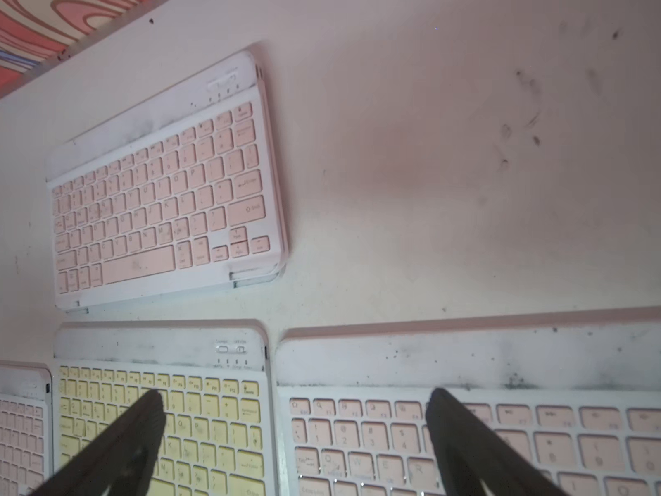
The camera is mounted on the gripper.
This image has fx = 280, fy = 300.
Give the depth of the spot at pixel (338, 243) relative to the camera.
1: 104 millimetres
2: 190 millimetres
2: 190 millimetres

Depth estimate for the spot at pixel (247, 262), please.
1: 94 millimetres
2: 192 millimetres
3: 392 millimetres
2: 192 millimetres

What depth does the camera see the spot at pixel (274, 296) at?
1: 200 millimetres
2: 112 millimetres
1: 200 millimetres

Tell me how far into the scene the spot at pixel (107, 380) sits, measured from the camera.
1: 430 millimetres
2: 237 millimetres
2: 237 millimetres

What is the true 3D distance from the spot at pixel (338, 243) to the spot at pixel (13, 444)?
1: 1642 millimetres
2: 3201 millimetres
3: 843 millimetres
4: 432 millimetres
4: 432 millimetres

depth from camera for the spot at pixel (574, 456)
1: 153 millimetres
2: 331 millimetres
1: 153 millimetres

the depth at the spot at pixel (13, 444)?
1: 78 millimetres
2: 179 millimetres
3: 118 millimetres
4: 271 millimetres
4: 271 millimetres

Find the depth of the spot at pixel (75, 147).
1: 500 millimetres
2: 2011 millimetres
3: 249 millimetres
4: 1003 millimetres
3: 249 millimetres

